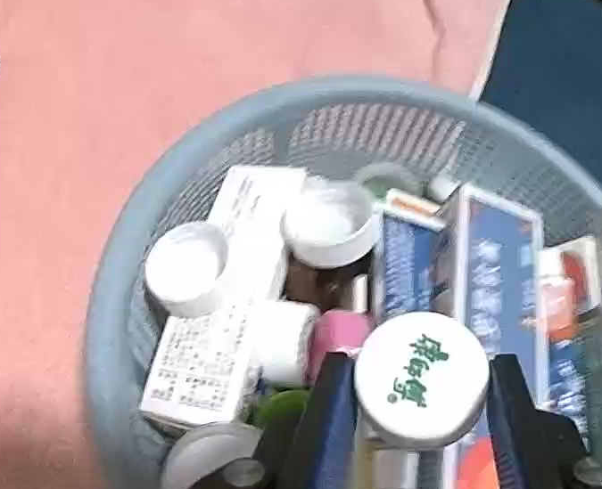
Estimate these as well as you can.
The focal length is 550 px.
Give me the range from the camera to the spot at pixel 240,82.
12.7 inches
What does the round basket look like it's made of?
It looks like it's made of plastic.
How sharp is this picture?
Rather soft and slightly blurry.
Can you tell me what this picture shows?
A gripper holds a white bottle cap with green writing above a round mesh basket filled with caps and small boxes, set on a pink surface.
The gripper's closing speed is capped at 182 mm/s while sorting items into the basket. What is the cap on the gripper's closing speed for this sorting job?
The closing speed is capped at 182 mm/s.
